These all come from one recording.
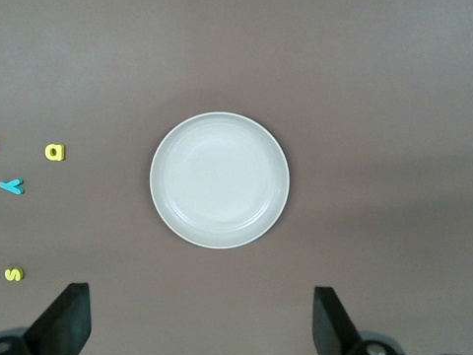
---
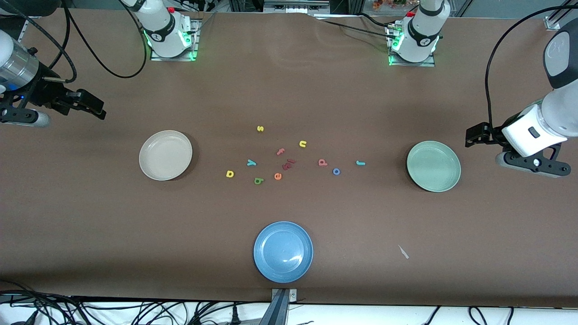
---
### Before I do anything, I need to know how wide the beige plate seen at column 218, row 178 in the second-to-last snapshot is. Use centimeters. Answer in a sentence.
The beige plate seen at column 218, row 178 in the second-to-last snapshot measures 19.9 cm across.

